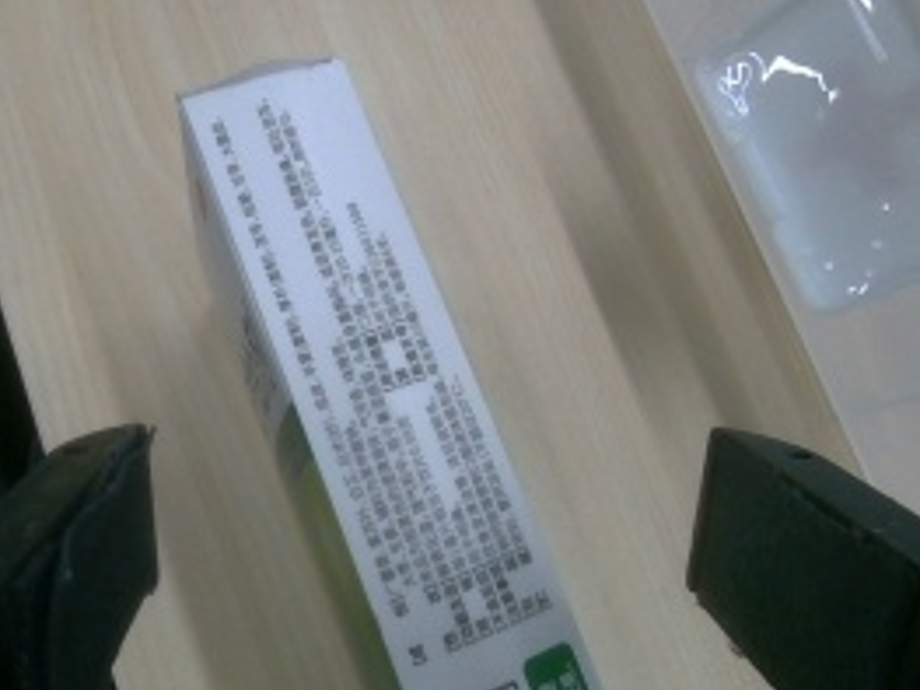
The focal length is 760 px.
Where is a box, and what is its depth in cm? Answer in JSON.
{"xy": [383, 401], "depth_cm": 11.0}
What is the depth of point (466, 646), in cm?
10.5
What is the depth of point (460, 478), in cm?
11.0
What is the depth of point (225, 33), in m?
0.224
